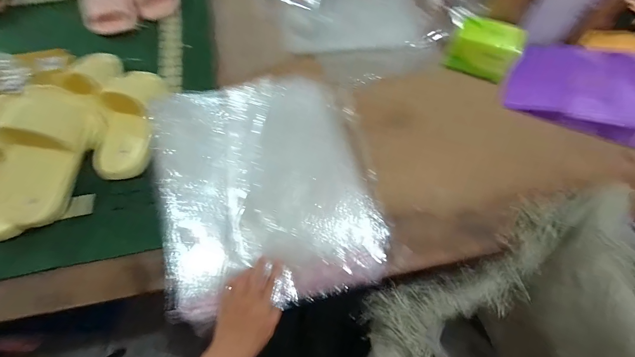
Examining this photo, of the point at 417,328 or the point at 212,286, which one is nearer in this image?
the point at 417,328

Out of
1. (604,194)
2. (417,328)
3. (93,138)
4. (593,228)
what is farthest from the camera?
(93,138)

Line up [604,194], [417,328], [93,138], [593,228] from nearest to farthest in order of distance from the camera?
[417,328] < [593,228] < [604,194] < [93,138]

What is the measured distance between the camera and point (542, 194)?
0.502 m

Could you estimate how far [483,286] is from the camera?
0.467 meters

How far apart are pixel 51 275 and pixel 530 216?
2.604 ft

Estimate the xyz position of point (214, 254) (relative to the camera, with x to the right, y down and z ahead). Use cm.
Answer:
(-16.3, 12.0, 44.2)

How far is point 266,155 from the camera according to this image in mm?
518

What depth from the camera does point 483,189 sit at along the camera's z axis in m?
0.514

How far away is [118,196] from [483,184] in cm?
66.1

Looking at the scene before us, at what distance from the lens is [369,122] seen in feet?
1.844

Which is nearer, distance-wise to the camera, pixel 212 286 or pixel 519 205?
pixel 212 286

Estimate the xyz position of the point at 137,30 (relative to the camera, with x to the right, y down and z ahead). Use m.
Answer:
(-0.462, -0.381, 0.718)

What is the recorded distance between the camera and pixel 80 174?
48.3cm

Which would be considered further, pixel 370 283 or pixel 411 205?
pixel 411 205

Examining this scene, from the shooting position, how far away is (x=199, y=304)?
16.25 inches

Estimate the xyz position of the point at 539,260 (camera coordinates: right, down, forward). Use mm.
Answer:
(365, 135, 460)

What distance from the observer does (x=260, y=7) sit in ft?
2.390

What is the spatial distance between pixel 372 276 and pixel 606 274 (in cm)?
31.7

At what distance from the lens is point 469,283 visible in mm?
476

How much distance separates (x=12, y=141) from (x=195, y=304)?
1.352 ft

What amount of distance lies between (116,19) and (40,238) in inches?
20.83

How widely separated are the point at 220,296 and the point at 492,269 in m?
0.443
